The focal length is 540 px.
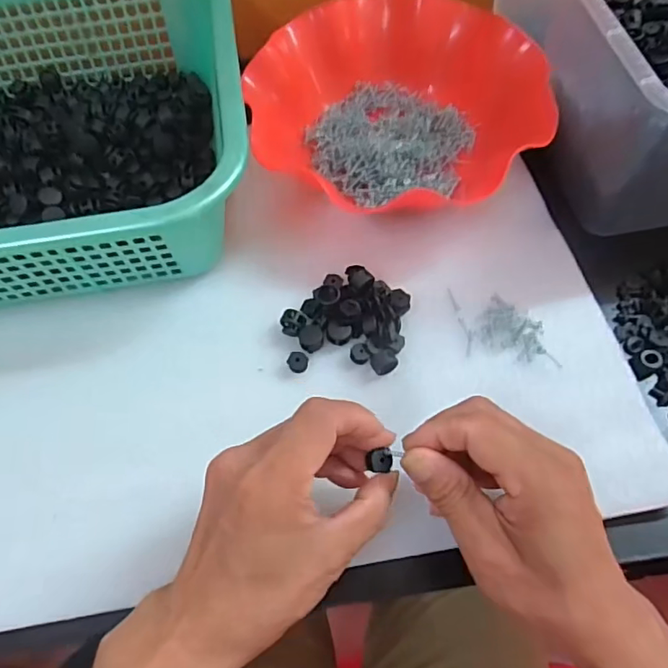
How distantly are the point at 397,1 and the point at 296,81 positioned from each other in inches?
4.27

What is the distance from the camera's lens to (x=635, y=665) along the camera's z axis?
0.247 m

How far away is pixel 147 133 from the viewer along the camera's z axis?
44.1cm

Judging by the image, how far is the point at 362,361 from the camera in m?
0.367

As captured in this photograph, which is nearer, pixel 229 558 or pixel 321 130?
pixel 229 558

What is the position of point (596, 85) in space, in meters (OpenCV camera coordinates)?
(0.173, -0.164, 0.369)

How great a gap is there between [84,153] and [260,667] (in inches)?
18.11

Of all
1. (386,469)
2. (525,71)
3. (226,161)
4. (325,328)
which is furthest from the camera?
(525,71)

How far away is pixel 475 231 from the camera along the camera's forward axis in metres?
0.419

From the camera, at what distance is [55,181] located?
420 millimetres

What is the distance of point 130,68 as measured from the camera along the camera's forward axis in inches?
19.90

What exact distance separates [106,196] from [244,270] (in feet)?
0.423

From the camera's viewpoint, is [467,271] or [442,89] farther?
[442,89]

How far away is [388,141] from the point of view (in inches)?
17.18

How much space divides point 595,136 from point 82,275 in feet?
1.198

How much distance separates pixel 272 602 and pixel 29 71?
0.506m

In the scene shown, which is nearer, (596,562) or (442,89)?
(596,562)

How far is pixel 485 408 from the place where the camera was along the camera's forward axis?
278 mm

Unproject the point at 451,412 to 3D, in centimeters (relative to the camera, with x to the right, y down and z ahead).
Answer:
(6.1, 4.1, 28.5)

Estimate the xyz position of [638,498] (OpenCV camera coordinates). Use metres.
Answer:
(0.179, 0.097, 0.327)

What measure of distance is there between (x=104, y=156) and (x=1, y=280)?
13.6cm

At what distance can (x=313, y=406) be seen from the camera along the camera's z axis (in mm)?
248

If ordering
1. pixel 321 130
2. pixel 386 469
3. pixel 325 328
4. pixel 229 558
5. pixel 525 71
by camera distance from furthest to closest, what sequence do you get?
1. pixel 321 130
2. pixel 525 71
3. pixel 325 328
4. pixel 386 469
5. pixel 229 558
